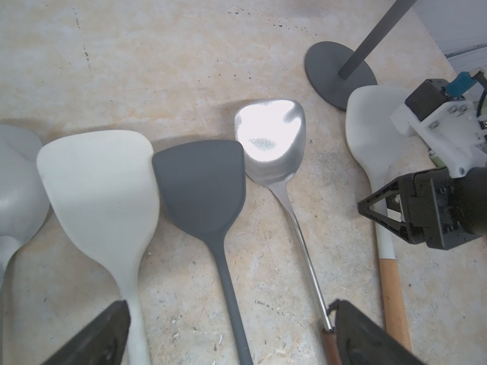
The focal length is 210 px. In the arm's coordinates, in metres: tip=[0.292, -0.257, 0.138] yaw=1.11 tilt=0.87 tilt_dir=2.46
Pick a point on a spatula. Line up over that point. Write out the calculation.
Spatula: pixel (199, 170)
Spot straight below the gripper: (193, 290)
Gap right in the image ≈ -0.004 m
Gap up in the image ≈ 0.102 m
Image right, in the arm's axes = (cos(yaw), sin(yaw)) = (cos(1.11), sin(1.11)) = (0.445, 0.896)
Image up, in the arm's axes = (-sin(yaw), cos(yaw)) = (-0.896, 0.445)
Move = gap right × image right + gap up × image up = -0.004 × (0.445, 0.896) + 0.102 × (-0.896, 0.445) = (-0.093, 0.042) m
Target = tip + move = (0.292, -0.257) + (-0.093, 0.042) = (0.199, -0.215) m
Distance to move = √((-0.093)² + 0.042²) = 0.102 m
Lined up to begin with (within 0.02 m)? 0.102 ≥ 0.02, so no
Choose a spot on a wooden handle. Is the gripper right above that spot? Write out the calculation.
Wooden handle: pixel (397, 326)
Spot straight below the gripper: (193, 290)
Gap right in the image ≈ 0.227 m
Gap up in the image ≈ -0.037 m
Image right, in the arm's axes = (cos(yaw), sin(yaw)) = (cos(1.11), sin(1.11)) = (0.445, 0.896)
Image up, in the arm's axes = (-sin(yaw), cos(yaw)) = (-0.896, 0.445)
Move = gap right × image right + gap up × image up = 0.227 × (0.445, 0.896) + (-0.037) × (-0.896, 0.445) = (0.134, 0.187) m
Target = tip + move = (0.292, -0.257) + (0.134, 0.187) = (0.426, -0.070) m
Distance to move = √(0.134² + 0.187²) = 0.230 m
Lined up (within 0.02 m)? 0.230 ≥ 0.02, so no
